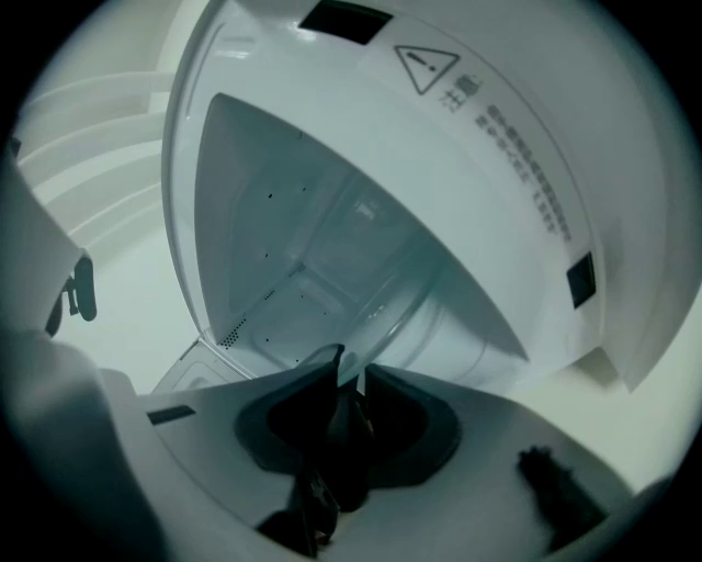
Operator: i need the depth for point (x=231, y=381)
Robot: 7.3 inches
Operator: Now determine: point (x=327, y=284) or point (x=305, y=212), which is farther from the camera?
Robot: point (x=327, y=284)
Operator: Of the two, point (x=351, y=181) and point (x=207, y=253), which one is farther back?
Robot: point (x=351, y=181)
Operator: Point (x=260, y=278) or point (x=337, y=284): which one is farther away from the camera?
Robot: point (x=337, y=284)
